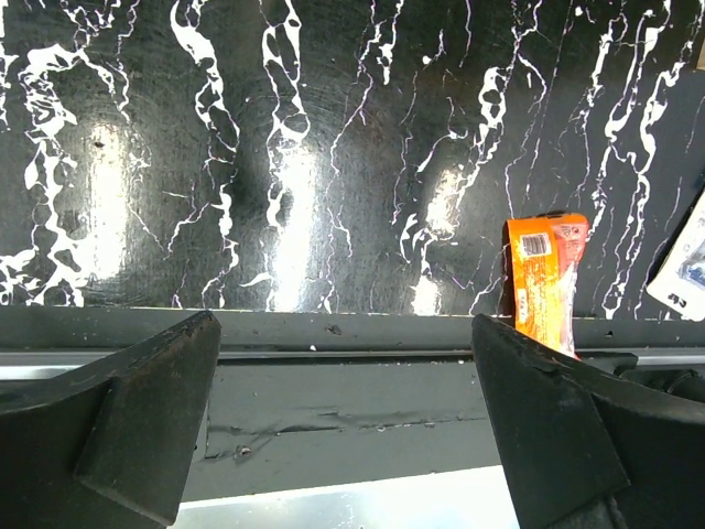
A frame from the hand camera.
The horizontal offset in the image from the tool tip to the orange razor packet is 16.4 cm to the right.
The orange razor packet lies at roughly 36.2 cm from the camera.
